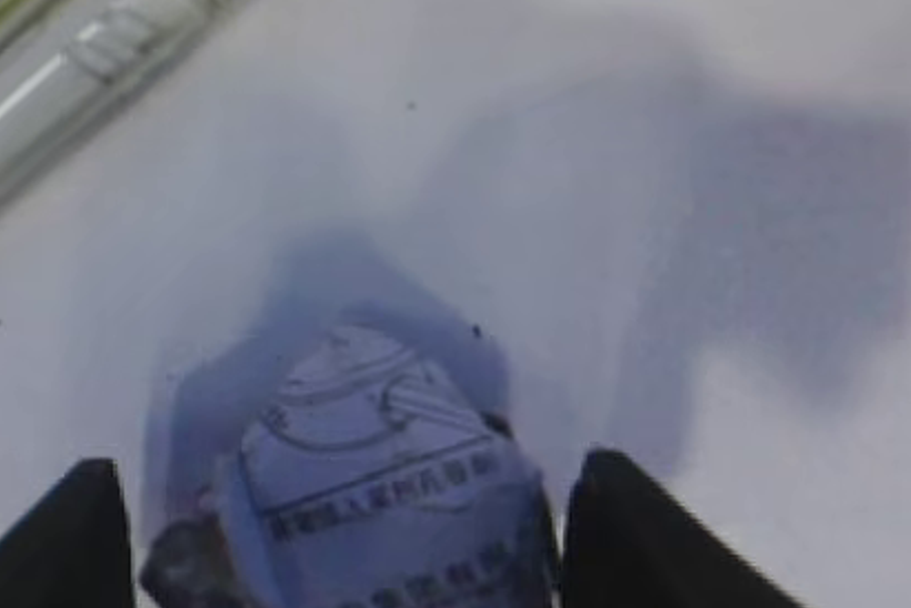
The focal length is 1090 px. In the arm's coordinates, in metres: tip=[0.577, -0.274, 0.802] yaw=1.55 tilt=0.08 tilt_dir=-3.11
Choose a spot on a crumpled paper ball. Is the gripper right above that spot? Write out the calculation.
Crumpled paper ball: pixel (384, 575)
Where the gripper would land: (342, 486)
Offset right in the image: about 0.004 m
Offset up in the image: about -0.002 m
Image right, in the arm's axes = (cos(yaw), sin(yaw)) = (cos(1.55), sin(1.55)) = (0.021, 1.000)
Image up, in the arm's axes = (-sin(yaw), cos(yaw)) = (-1.000, 0.021)
Move = offset right * image right + offset up * image up = 0.004 * (0.021, 1.000) + (-0.002) * (-1.000, 0.021) = (0.002, 0.004) m
Target = tip + move = (0.577, -0.274) + (0.002, 0.004) = (0.579, -0.270) m
Length of the move = sqrt(0.002^2 + 0.004^2) = 0.004 m
Lined up (within 0.02 m)? 0.004 < 0.02, so yes
